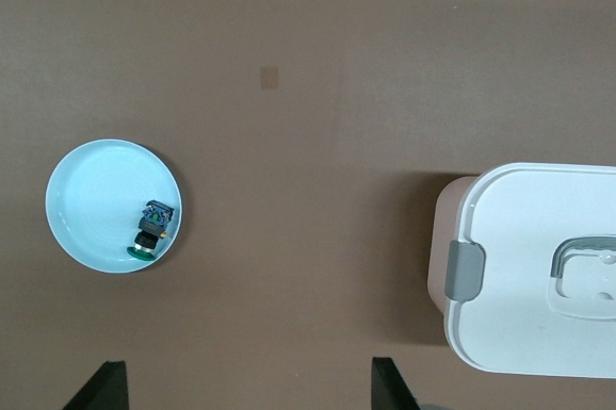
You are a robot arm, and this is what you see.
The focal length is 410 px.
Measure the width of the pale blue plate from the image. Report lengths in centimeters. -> 18.4cm
